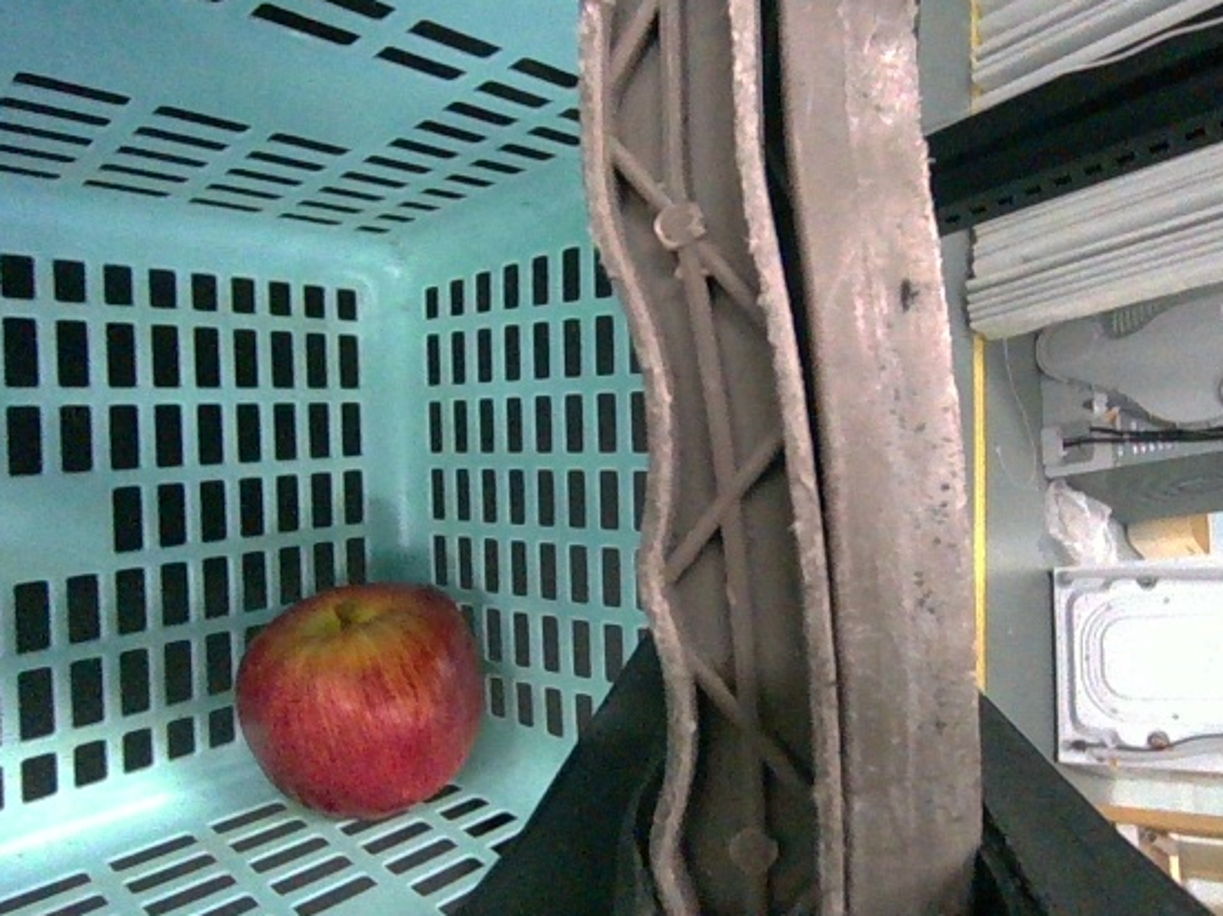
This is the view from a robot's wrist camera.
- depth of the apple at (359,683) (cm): 28.7
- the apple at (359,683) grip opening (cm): 7.9
